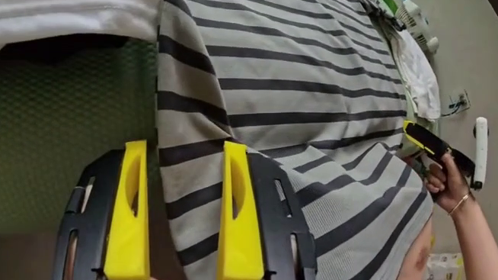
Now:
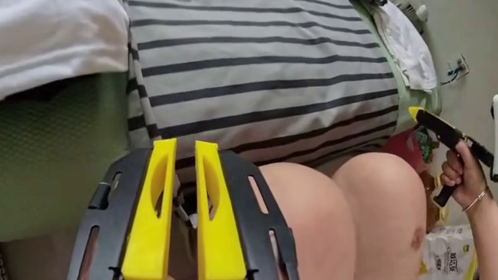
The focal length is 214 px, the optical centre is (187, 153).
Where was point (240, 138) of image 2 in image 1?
[276, 139]
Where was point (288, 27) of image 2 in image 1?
[321, 32]
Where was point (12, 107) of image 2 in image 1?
[6, 70]
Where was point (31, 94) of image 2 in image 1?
[36, 53]
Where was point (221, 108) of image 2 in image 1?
[259, 105]
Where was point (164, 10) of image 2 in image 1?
out of view
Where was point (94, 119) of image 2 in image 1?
[112, 97]
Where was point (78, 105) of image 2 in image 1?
[93, 77]
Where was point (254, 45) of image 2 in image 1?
[292, 43]
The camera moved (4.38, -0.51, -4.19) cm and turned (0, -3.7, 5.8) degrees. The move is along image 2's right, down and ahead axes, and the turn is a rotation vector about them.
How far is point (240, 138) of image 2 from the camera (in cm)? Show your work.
Same point in image 1: (276, 139)
Lens distortion: small
With the camera's turn undone = (276, 139) rotated by (0, 3.7, -5.8) degrees = (291, 129)
Parallax in x = 291 - 240 = 51 px
Pixels from centre = 291 - 187 = 104 px
Depth = (focal length × move right - pixels from centre × move ahead) / parallax = (214 × 4.38 - 104 × (-4.19)) / 51 = (937.32 - (-435.76)) / 51 = 1373.08 / 51 = 26.9 cm
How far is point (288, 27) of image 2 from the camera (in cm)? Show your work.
Same point in image 1: (321, 32)
Lens distortion: too large to triangulate
Depth by eye ≈ 30.6 cm
